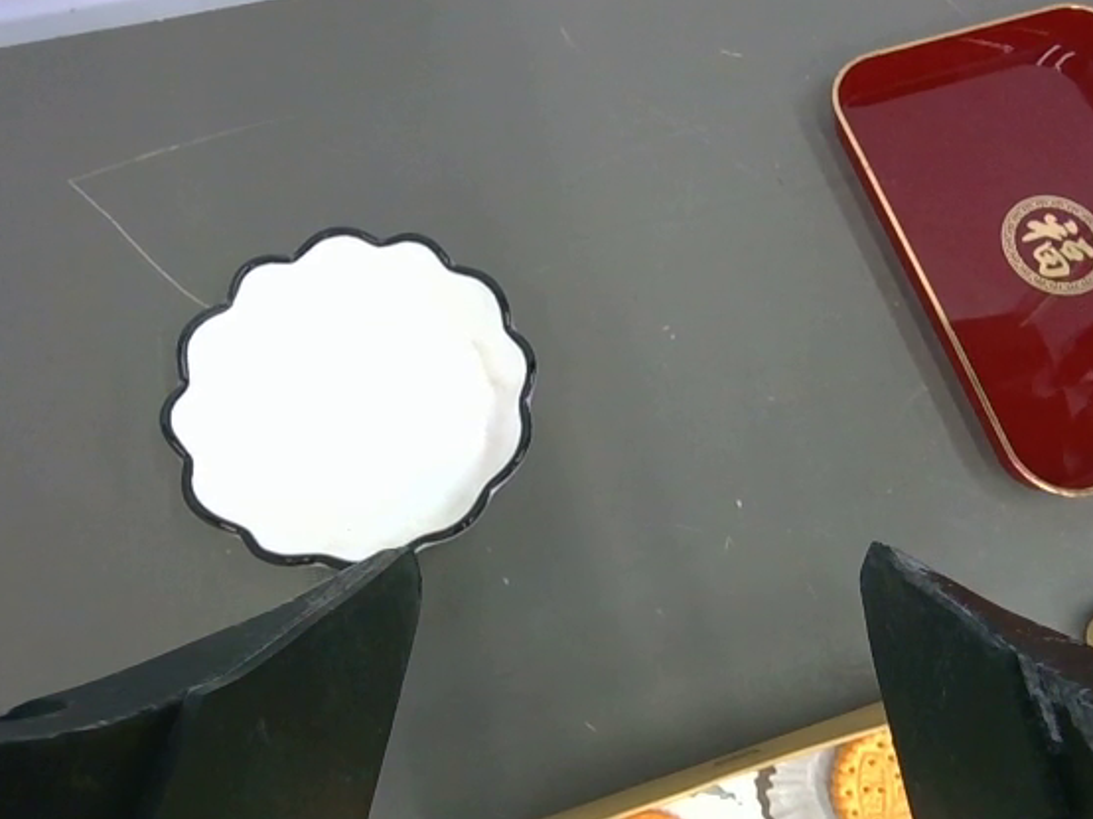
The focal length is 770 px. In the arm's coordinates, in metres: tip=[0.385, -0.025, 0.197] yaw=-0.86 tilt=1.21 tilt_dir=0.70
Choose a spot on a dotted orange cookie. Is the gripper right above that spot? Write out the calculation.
Dotted orange cookie: pixel (869, 794)
Spot straight below the gripper: (626, 660)
Offset right in the image ≈ 0.092 m
Offset up in the image ≈ -0.051 m
Image right, in the arm's axes = (cos(yaw), sin(yaw)) = (cos(-0.86), sin(-0.86)) = (0.652, -0.758)
Image up, in the arm's axes = (-sin(yaw), cos(yaw)) = (0.758, 0.652)
Move = offset right × image right + offset up × image up = 0.092 × (0.652, -0.758) + (-0.051) × (0.758, 0.652) = (0.021, -0.103) m
Target = tip + move = (0.385, -0.025) + (0.021, -0.103) = (0.406, -0.128) m
Length of the move = √(0.021² + (-0.103)²) = 0.105 m
Lined up (within 0.02 m)? 0.105 ≥ 0.02, so no
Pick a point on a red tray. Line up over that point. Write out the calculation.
Red tray: pixel (1070, 235)
Spot straight below the gripper: (626, 660)
Offset right in the image ≈ 0.219 m
Offset up in the image ≈ 0.204 m
Image right, in the arm's axes = (cos(yaw), sin(yaw)) = (cos(-0.86), sin(-0.86)) = (0.652, -0.758)
Image up, in the arm's axes = (-sin(yaw), cos(yaw)) = (0.758, 0.652)
Move = offset right × image right + offset up × image up = 0.219 × (0.652, -0.758) + 0.204 × (0.758, 0.652) = (0.297, -0.033) m
Target = tip + move = (0.385, -0.025) + (0.297, -0.033) = (0.682, -0.058) m
Length of the move = √(0.297² + (-0.033)²) = 0.299 m
Lined up before moving (within 0.02 m)? 0.299 ≥ 0.02, so no
